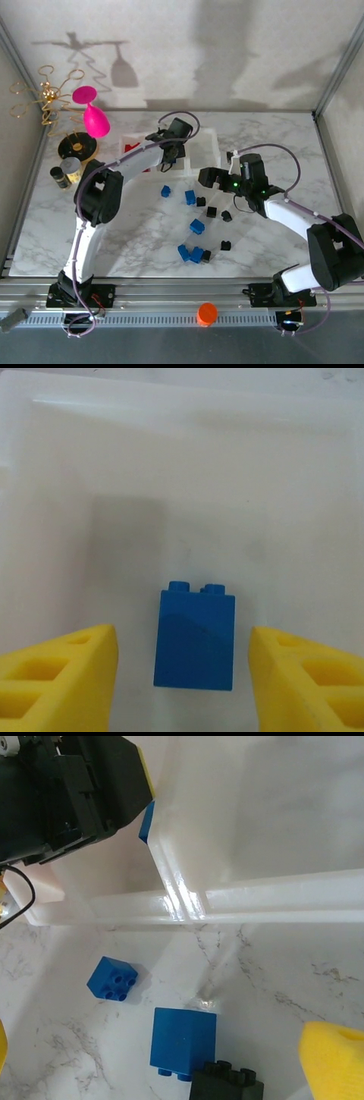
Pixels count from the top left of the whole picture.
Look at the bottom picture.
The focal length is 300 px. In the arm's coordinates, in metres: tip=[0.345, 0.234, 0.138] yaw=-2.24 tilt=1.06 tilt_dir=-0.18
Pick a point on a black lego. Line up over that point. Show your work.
Black lego: at (227, 1087)
Where the gripper would land: (284, 1049)
Gap right in the image ≈ -0.024 m
Gap up in the image ≈ -0.019 m
Image right, in the arm's axes = (cos(yaw), sin(yaw)) = (cos(-2.24), sin(-2.24)) = (-0.620, -0.784)
Image up, in the arm's axes = (-sin(yaw), cos(yaw)) = (0.784, -0.620)
Move = gap right × image right + gap up × image up = -0.024 × (-0.620, -0.784) + (-0.019) × (0.784, -0.620) = (0.000, 0.031) m
New position = tip + move = (0.345, 0.234) + (0.000, 0.031) = (0.345, 0.265) m
Length of the move = √(0.000² + 0.031²) = 0.031 m
Lined up before the move (within 0.02 m)? 0.031 ≥ 0.02, so no
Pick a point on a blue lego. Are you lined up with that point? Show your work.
Blue lego: at (113, 979)
Where the gripper would land: (284, 1049)
Gap right in the image ≈ -0.120 m
Gap up in the image ≈ 0.057 m
Image right, in the arm's axes = (cos(yaw), sin(yaw)) = (cos(-2.24), sin(-2.24)) = (-0.620, -0.784)
Image up, in the arm's axes = (-sin(yaw), cos(yaw)) = (0.784, -0.620)
Move = gap right × image right + gap up × image up = -0.120 × (-0.620, -0.784) + 0.057 × (0.784, -0.620) = (0.119, 0.059) m
New position = tip + move = (0.345, 0.234) + (0.119, 0.059) = (0.464, 0.293) m
Length of the move = √(0.119² + 0.059²) = 0.133 m
Lined up (within 0.02 m)? 0.133 ≥ 0.02, so no
